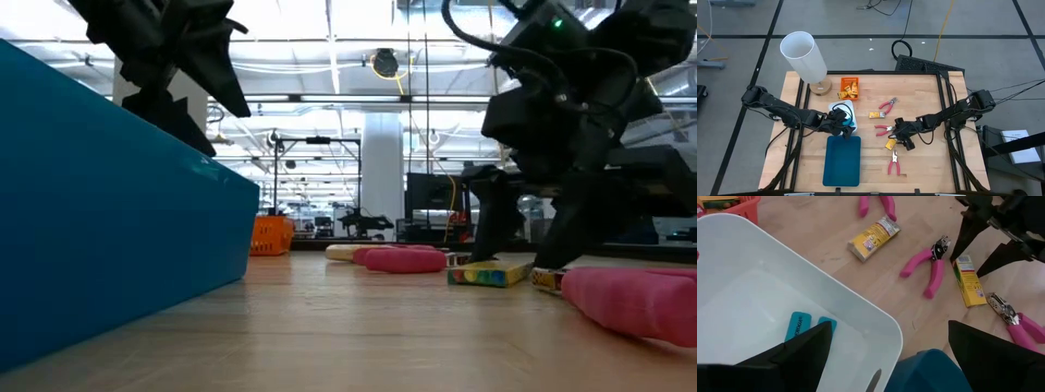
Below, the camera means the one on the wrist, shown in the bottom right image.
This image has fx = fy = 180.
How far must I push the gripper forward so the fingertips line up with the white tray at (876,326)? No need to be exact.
3 in.
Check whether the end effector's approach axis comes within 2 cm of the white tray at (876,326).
No.
